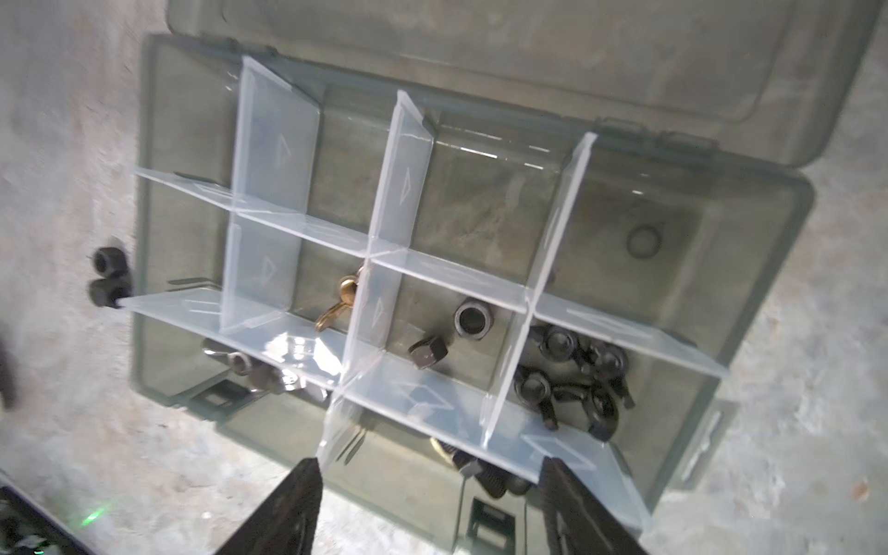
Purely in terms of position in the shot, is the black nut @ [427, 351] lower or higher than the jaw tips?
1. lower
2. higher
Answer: 2. higher
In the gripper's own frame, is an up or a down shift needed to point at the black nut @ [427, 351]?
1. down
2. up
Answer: 1. down
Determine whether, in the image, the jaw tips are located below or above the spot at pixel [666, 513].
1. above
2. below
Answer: 1. above
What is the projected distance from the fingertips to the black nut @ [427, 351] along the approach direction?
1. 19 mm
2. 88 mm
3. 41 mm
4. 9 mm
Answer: 2. 88 mm
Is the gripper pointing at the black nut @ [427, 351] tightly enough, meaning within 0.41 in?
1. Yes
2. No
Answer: 2. No
